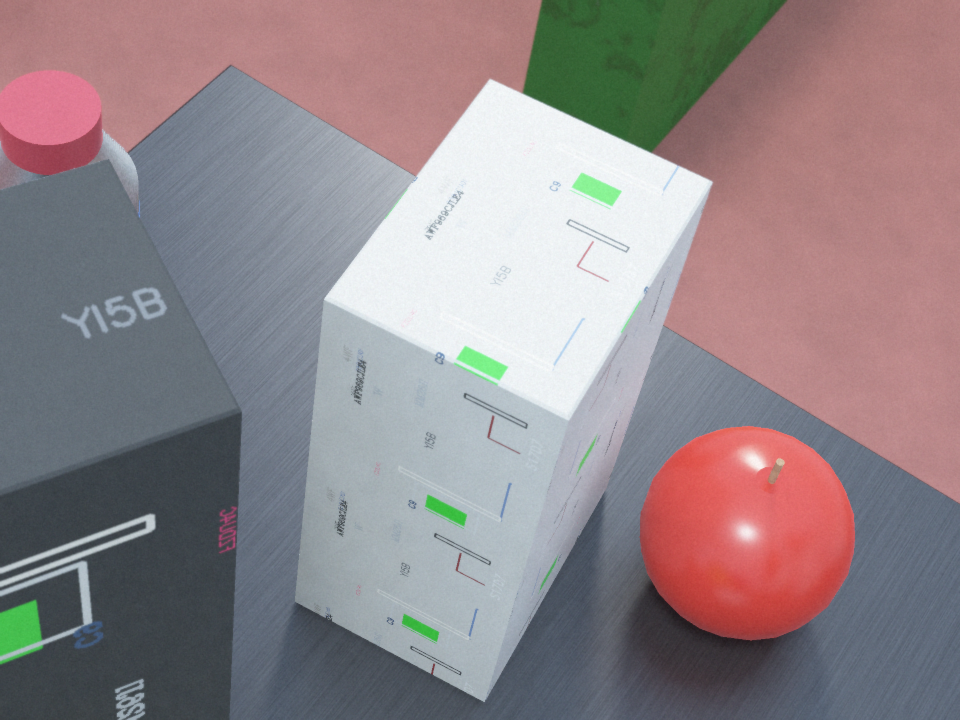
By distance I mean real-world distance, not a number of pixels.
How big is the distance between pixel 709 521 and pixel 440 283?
136 millimetres

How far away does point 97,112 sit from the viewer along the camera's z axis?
0.53 meters

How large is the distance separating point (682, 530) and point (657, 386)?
3.98 inches

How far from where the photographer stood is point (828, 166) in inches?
73.33

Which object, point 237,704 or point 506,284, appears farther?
point 237,704

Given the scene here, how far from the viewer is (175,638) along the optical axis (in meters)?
0.44

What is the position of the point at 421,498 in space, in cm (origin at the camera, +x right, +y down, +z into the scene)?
(-1.6, 3.7, 49.0)

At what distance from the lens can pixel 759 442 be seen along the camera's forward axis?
55.6 cm

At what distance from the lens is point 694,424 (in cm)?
63.0

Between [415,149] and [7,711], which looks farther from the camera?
[415,149]

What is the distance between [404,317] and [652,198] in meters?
0.08

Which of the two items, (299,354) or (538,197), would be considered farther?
(299,354)

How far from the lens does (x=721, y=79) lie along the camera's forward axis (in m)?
1.92

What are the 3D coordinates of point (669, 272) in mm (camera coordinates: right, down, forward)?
(51, -24, 488)

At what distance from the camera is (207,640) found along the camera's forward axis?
17.75 inches

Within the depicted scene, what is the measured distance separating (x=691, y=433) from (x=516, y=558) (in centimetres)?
15.5

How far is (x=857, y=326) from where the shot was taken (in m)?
1.74
